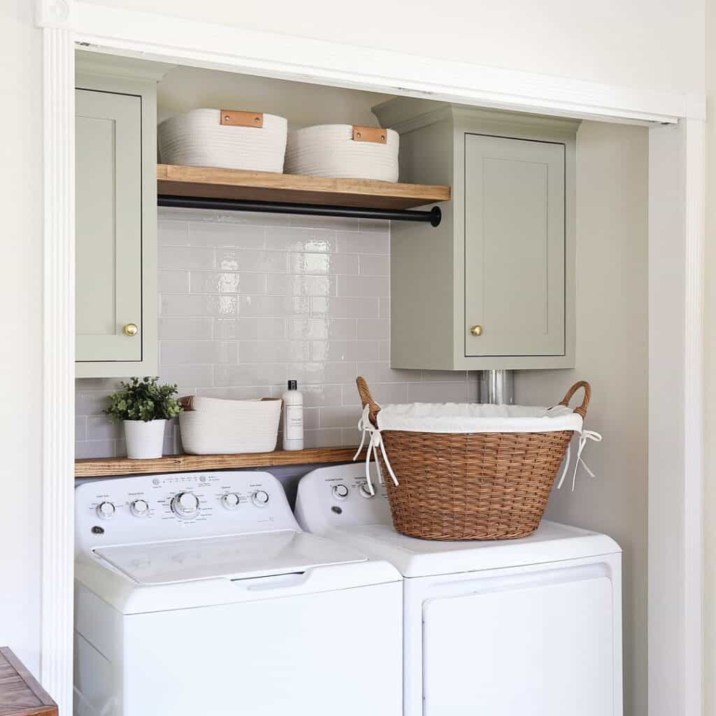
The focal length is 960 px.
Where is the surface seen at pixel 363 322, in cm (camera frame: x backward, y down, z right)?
(-318, -12, 2)

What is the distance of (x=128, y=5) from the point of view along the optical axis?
6.25ft

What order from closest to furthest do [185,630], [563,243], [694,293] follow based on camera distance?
[185,630] < [694,293] < [563,243]

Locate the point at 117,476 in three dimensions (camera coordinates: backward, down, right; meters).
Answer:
(-2.66, 0.33, -0.67)

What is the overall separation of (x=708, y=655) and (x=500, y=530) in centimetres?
67

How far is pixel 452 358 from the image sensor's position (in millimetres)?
2898

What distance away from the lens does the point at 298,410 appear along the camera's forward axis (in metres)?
2.92

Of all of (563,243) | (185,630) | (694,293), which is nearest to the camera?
(185,630)

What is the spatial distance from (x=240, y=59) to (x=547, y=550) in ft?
4.79

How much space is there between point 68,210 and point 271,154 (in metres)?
0.95

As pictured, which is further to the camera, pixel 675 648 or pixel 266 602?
pixel 675 648

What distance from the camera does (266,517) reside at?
108 inches

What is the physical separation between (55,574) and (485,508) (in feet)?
3.75

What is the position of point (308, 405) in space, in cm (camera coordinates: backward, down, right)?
(-308, 15, -16)

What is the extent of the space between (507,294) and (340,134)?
0.71 m

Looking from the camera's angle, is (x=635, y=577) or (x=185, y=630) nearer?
(x=185, y=630)

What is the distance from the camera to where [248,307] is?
118 inches

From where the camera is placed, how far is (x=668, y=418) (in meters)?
2.62

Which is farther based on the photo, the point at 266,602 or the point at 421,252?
the point at 421,252

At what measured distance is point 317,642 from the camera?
2166 mm

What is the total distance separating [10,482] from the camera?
182 cm

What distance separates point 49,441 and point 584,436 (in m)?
1.45

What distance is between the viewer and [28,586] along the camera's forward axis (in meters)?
1.84
